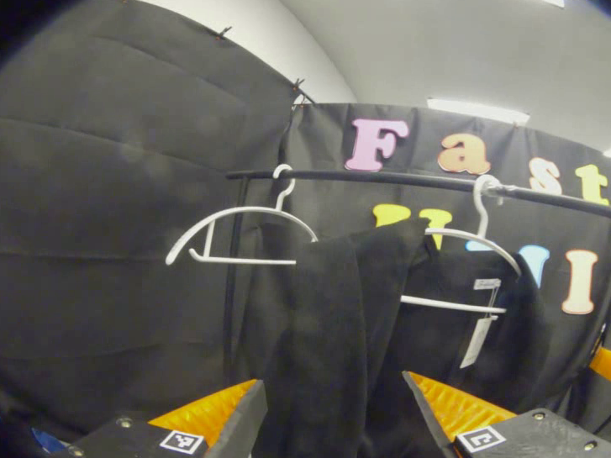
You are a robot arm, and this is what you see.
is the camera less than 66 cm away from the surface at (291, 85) No
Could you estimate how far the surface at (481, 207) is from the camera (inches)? 12.2 in
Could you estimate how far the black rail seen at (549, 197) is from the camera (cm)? 25.4 cm
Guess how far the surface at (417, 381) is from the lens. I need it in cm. 12.0 cm
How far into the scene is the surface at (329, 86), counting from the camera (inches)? 108.2 in
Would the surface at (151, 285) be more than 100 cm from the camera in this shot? No
